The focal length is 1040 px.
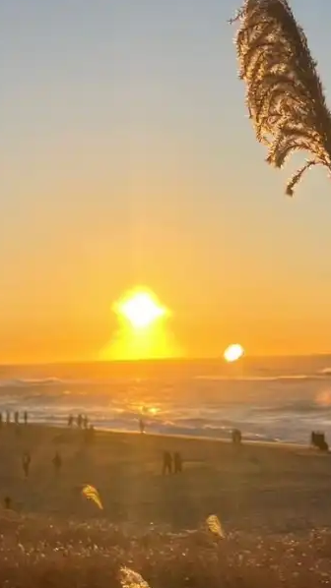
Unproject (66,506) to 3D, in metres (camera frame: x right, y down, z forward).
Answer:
(-2.66, 5.76, 28.75)

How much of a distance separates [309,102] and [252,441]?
178ft

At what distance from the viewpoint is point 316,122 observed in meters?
2.54

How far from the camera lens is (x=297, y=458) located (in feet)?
144

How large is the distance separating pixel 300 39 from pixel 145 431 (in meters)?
63.5

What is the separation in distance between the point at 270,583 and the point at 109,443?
129ft

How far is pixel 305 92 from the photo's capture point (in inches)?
103

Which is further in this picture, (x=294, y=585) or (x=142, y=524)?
(x=142, y=524)

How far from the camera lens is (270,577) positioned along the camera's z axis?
11.3 metres

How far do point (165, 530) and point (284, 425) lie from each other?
52193mm

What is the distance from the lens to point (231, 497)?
31.2 meters

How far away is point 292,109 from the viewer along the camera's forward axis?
2650 millimetres

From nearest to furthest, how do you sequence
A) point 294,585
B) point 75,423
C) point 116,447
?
1. point 294,585
2. point 116,447
3. point 75,423

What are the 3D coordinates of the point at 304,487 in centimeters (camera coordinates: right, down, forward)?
(450, 622, 3358)

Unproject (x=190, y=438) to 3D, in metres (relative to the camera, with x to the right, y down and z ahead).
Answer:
(1.40, 7.84, 57.15)

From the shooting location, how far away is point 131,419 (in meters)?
80.3

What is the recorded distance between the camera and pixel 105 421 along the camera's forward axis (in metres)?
77.6

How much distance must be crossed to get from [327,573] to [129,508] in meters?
17.0

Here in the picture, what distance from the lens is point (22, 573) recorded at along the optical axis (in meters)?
11.0

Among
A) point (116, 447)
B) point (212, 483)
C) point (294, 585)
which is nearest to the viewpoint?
point (294, 585)

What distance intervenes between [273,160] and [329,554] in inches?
463

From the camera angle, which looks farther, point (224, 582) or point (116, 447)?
point (116, 447)

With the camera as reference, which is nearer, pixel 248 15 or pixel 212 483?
pixel 248 15
